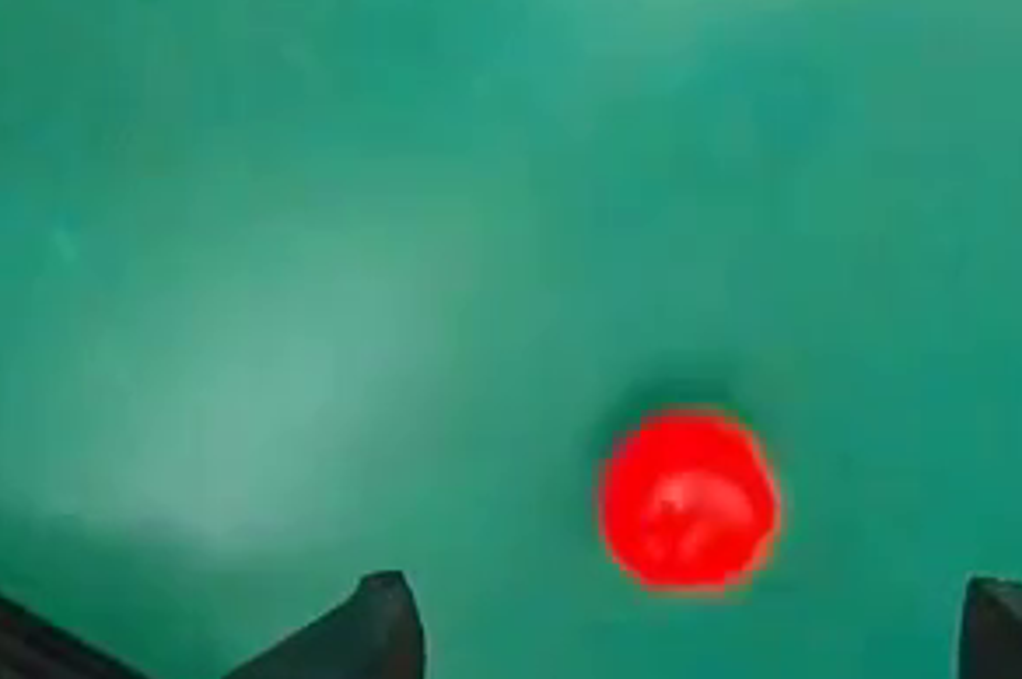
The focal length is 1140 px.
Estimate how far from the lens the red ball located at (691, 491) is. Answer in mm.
around 199 millimetres
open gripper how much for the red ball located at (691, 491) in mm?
around 32 millimetres
